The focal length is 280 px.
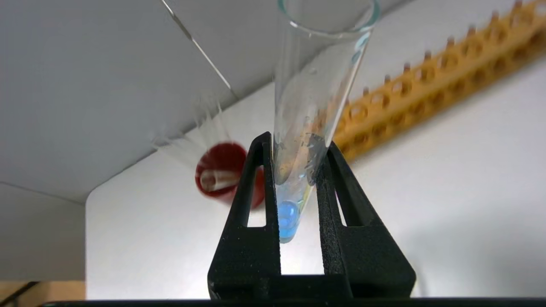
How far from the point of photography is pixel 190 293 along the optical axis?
408 mm

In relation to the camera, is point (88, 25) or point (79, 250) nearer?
point (88, 25)

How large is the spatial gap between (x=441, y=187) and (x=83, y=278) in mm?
1095

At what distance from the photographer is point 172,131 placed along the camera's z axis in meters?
0.539

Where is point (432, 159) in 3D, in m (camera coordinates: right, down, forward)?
(0.216, 0.010, 0.365)

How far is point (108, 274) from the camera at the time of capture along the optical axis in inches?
18.66

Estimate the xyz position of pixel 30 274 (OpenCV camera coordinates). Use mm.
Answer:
(-671, 344, 763)

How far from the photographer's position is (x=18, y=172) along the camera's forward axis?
1.556 feet

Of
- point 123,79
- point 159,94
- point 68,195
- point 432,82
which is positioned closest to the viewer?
point 432,82

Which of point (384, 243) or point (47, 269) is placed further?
point (47, 269)

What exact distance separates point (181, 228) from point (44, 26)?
33.3 cm

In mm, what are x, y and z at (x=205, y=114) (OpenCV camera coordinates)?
(-126, -73, 538)

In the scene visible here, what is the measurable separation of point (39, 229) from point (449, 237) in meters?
0.797

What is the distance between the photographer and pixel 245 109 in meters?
0.518

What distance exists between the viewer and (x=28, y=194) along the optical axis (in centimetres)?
52.4

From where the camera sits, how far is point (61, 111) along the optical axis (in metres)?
0.420

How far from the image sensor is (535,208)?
0.999 feet

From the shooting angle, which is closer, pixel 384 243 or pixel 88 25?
pixel 384 243

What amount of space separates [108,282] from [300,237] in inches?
13.65

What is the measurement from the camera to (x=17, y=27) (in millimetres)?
320

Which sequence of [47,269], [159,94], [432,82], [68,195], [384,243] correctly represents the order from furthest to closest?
[47,269], [68,195], [159,94], [432,82], [384,243]

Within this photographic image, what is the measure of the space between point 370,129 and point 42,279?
39.90 inches

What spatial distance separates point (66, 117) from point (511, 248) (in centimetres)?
62.1
